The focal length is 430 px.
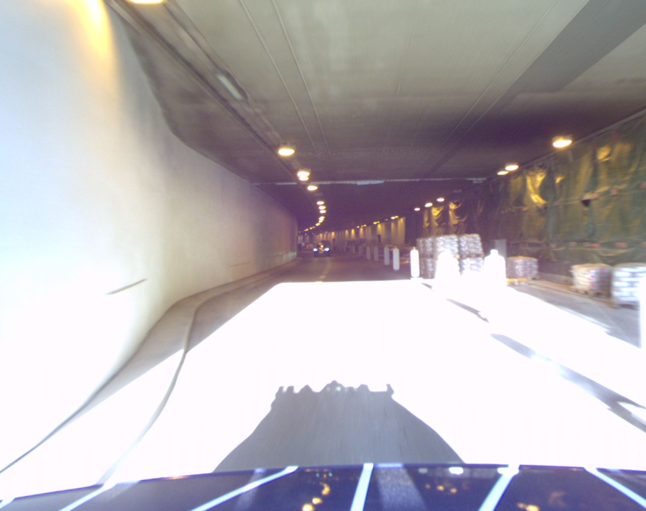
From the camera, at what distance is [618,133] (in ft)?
32.9

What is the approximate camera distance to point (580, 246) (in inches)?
482

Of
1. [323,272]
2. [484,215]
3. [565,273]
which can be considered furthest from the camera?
[323,272]

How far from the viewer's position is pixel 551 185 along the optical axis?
45.8 ft

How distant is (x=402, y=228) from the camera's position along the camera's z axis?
159 ft

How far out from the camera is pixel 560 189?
43.5 feet

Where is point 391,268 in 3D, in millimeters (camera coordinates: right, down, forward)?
(4193, 739, 24978)

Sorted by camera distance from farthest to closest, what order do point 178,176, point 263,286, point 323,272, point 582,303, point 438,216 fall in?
point 438,216 → point 323,272 → point 263,286 → point 178,176 → point 582,303

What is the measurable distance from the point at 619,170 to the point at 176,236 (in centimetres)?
1160

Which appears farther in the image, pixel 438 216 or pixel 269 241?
pixel 438 216

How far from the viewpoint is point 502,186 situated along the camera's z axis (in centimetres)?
1900

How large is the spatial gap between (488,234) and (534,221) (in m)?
5.77

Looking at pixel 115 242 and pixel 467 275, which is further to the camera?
pixel 467 275

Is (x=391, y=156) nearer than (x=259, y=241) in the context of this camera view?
Yes

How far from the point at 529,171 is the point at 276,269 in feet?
49.1

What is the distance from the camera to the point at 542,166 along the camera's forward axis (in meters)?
14.7

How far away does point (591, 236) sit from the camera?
11.5m

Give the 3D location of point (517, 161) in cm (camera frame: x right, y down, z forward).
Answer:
(719, -346, 1504)

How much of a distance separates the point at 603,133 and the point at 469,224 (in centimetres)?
1389

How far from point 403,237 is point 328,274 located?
27.1 m

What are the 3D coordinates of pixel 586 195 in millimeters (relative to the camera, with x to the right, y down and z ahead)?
(7837, -1785, 11901)

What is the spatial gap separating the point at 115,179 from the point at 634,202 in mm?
10781

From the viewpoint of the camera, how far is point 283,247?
103 feet
